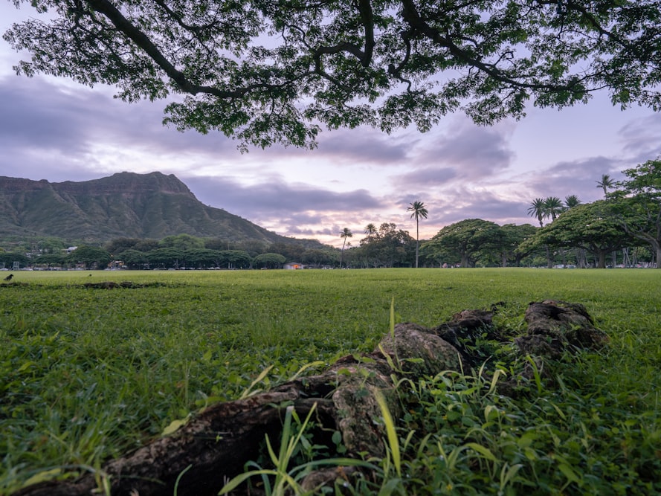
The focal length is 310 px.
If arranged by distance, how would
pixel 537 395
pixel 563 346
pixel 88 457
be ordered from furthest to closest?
pixel 563 346
pixel 537 395
pixel 88 457

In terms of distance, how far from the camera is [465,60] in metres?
7.84

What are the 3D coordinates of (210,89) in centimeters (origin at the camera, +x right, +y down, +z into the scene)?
(-310, -408, 786)

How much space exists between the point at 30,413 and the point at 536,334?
4.30m

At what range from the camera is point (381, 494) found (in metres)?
1.21

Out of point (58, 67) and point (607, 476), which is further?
point (58, 67)

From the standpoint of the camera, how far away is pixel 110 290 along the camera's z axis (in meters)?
9.21

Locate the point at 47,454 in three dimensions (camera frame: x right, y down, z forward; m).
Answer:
(-1.26, 0.92, 1.34)

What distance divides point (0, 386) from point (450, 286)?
1219cm

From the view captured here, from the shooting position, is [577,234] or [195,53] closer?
[195,53]

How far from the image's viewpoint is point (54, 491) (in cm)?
108

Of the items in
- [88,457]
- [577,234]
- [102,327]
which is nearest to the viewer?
[88,457]

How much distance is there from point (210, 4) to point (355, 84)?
165 inches

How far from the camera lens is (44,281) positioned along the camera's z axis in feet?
42.7

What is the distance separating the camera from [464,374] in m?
2.54

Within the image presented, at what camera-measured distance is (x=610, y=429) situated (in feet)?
5.99

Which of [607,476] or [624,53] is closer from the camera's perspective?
[607,476]

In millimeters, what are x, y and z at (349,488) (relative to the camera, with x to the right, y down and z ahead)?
(78, 1033, 1317)

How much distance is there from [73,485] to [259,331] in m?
2.99

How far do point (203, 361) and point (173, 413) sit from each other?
0.94 meters

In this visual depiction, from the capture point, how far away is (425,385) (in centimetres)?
222

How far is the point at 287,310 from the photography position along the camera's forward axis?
638 cm

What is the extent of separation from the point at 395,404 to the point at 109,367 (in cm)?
231
